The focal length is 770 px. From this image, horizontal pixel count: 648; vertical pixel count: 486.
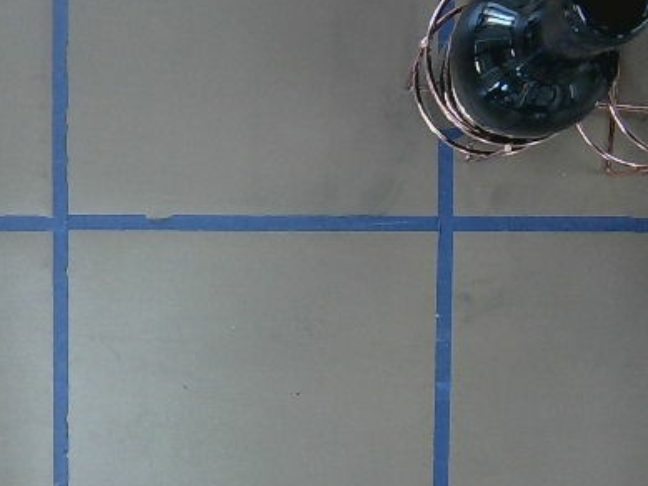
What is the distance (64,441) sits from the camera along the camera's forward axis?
499mm

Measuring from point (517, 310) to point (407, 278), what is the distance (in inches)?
2.86

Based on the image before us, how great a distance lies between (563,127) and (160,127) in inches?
10.36

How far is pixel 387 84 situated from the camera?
19.17 inches

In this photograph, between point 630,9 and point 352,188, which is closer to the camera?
point 630,9

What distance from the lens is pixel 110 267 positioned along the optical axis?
495 millimetres

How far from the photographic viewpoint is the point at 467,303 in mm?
488

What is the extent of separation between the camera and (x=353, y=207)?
1.606 ft

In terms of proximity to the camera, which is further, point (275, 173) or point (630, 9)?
point (275, 173)

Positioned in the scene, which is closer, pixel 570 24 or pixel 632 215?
pixel 570 24

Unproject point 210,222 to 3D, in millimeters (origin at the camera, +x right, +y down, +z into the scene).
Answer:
(-72, -13, 492)

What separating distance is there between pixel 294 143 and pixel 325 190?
3.5cm

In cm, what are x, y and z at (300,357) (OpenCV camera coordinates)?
(-1.5, 7.3, 49.3)

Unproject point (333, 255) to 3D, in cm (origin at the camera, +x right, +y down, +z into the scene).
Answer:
(0.6, 0.8, 49.0)

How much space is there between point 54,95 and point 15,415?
0.205 metres

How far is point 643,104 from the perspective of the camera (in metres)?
0.481

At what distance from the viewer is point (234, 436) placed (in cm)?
49.5

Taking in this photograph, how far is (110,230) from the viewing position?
0.495m

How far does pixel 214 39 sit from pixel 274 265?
0.481ft

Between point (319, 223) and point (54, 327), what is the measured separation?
0.181m

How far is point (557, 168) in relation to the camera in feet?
1.590
